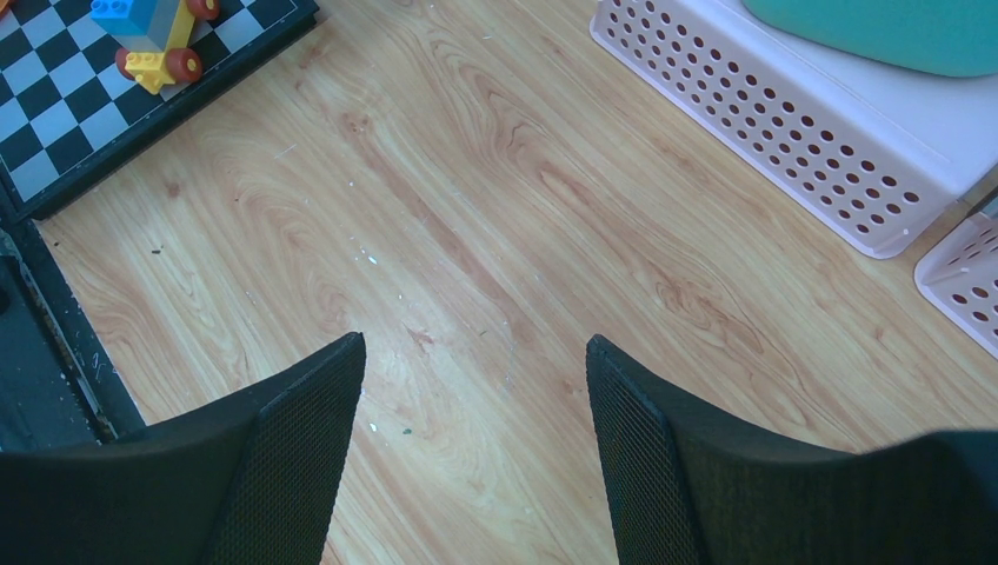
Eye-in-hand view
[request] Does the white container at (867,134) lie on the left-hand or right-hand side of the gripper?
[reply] right
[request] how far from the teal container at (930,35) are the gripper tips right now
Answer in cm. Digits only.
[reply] 30.6
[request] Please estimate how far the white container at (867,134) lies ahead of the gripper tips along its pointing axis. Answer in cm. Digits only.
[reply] 17.2
